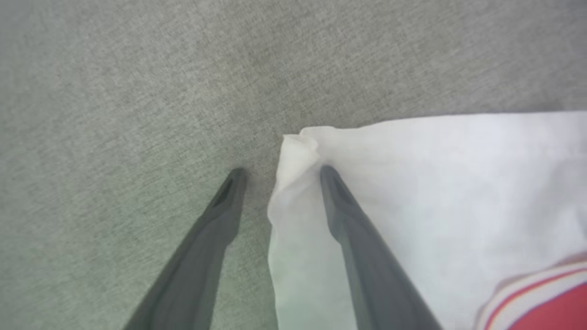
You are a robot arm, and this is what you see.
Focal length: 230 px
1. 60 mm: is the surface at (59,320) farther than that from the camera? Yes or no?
Yes
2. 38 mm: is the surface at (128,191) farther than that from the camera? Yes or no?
Yes
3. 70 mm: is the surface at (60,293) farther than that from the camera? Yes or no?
Yes
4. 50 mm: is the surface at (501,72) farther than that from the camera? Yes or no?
Yes
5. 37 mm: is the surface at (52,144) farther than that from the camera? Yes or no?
Yes
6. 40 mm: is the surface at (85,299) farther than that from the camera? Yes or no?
Yes
